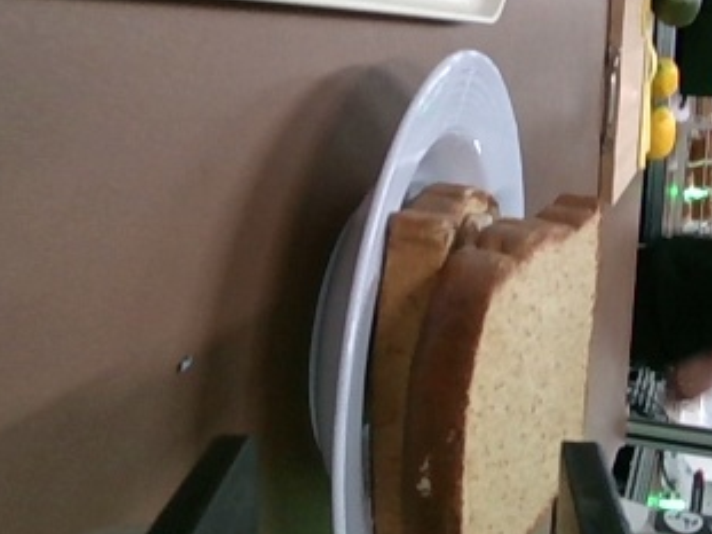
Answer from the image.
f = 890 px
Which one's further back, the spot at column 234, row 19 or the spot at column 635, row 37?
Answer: spot at column 635, row 37
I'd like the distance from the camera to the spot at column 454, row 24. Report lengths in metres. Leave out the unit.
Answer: 0.402
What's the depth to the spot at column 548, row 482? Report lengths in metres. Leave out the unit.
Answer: 0.330
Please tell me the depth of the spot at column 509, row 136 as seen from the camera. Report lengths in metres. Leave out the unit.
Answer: 0.384
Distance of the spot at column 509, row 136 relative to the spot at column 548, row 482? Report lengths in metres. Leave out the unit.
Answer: 0.147
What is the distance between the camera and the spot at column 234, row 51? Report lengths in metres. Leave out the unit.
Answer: 0.234
